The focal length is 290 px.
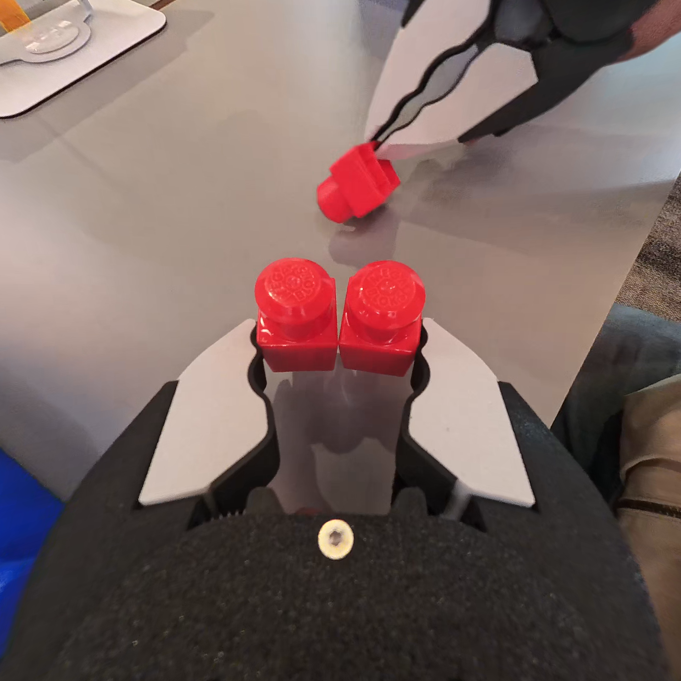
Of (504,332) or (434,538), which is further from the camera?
(504,332)

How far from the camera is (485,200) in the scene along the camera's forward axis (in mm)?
213

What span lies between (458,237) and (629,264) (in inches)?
4.25

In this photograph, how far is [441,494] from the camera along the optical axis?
0.216 feet

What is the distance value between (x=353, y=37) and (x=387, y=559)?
44.6 cm

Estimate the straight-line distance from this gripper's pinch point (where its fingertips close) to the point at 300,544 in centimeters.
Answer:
10.5

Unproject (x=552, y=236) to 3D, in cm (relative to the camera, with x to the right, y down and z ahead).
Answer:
(14.7, -7.2, 19.8)

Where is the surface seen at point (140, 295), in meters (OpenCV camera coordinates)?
(-0.142, -0.032, 0.202)

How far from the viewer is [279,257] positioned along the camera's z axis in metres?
0.21

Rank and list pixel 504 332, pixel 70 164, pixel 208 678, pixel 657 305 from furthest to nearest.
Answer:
pixel 657 305, pixel 70 164, pixel 504 332, pixel 208 678

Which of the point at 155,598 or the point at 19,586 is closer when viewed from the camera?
the point at 155,598

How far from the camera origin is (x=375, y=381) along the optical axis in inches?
6.65

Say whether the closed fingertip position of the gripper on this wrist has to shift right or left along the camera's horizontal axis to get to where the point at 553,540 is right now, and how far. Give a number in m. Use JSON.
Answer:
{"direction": "right", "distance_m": 0.040}

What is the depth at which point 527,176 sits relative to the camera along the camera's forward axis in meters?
0.22

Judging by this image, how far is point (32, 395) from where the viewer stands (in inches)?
7.06

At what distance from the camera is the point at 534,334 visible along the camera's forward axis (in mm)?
173

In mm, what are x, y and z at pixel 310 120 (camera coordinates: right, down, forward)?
(-27, -202, 262)

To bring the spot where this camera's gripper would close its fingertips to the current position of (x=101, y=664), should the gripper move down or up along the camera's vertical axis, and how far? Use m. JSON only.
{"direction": "down", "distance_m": 0.051}

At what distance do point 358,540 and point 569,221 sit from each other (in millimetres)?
249

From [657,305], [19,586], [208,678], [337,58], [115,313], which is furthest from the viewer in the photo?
[657,305]

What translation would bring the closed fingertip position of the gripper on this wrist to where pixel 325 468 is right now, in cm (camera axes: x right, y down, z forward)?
(-0.7, 7.8, 1.0)

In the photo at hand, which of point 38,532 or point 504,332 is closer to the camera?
point 38,532

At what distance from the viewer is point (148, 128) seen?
0.27 meters

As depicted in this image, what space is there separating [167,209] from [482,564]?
285mm

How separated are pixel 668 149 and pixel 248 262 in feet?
1.09

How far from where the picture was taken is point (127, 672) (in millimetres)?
36

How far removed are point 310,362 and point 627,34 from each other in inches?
7.64
